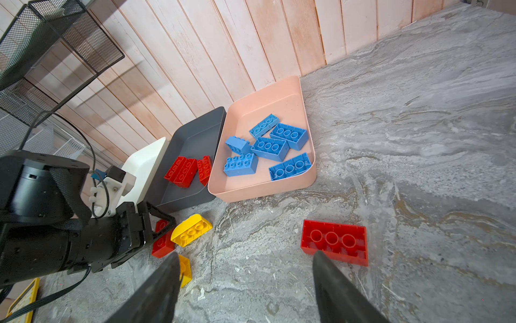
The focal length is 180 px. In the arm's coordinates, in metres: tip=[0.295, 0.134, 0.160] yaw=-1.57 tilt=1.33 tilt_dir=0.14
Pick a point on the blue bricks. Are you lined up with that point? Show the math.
Blue bricks: pixel (268, 148)
Going straight down, the gripper lands at: (315, 310)
Offset right in the picture ~ -0.015 m
Offset up in the picture ~ 0.216 m
Picture right, in the arm's axes = (cos(yaw), sin(yaw)) = (cos(-1.57), sin(-1.57)) = (0.001, -1.000)
Picture up, in the arm's axes = (-sin(yaw), cos(yaw)) = (1.000, 0.001)
Move = offset right * picture right + offset up * picture up = -0.015 * (0.001, -1.000) + 0.216 * (1.000, 0.001) = (0.216, 0.015) m
Target = tip + move = (0.295, 0.134) + (0.216, 0.015) = (0.511, 0.149) m
Distance to move = sqrt(0.216**2 + 0.015**2) = 0.217 m
Lined up (within 0.02 m)? 0.217 >= 0.02, so no
